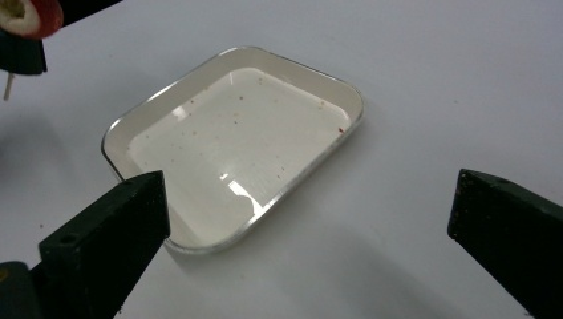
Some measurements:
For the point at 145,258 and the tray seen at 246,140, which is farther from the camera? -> tray seen at 246,140
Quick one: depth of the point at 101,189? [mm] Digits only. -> 205
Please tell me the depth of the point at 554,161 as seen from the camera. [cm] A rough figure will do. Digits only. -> 16
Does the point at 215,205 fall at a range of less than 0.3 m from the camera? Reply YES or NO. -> YES.
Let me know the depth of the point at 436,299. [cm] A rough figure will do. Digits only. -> 13
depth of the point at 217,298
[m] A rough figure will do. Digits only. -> 0.14
